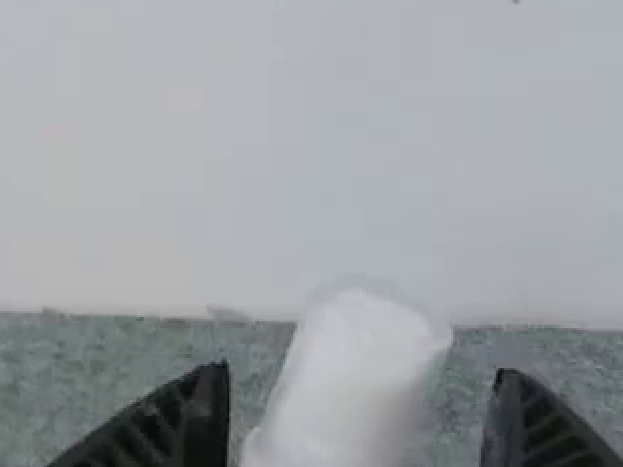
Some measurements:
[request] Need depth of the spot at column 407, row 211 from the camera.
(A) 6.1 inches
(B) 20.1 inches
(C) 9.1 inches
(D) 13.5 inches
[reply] D
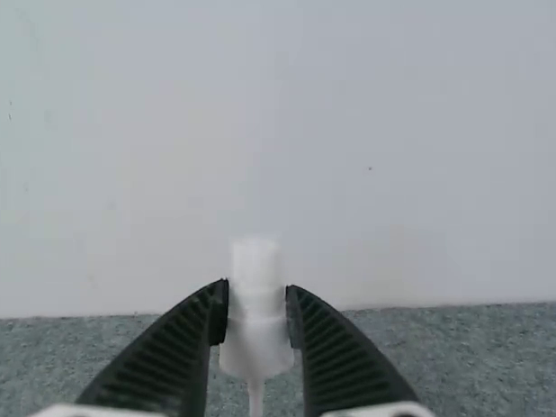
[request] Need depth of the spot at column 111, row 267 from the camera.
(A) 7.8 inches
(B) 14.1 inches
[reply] B
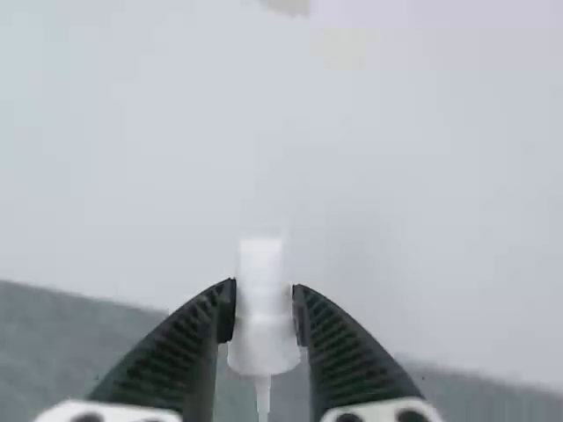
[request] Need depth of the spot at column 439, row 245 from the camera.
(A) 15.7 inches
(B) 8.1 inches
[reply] A
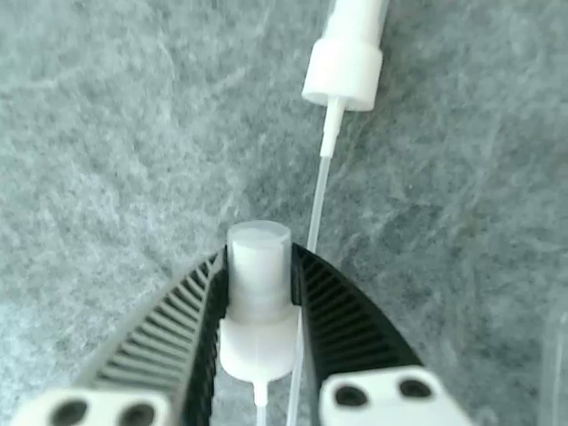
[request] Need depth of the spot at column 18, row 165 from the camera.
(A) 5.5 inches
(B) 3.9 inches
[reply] A
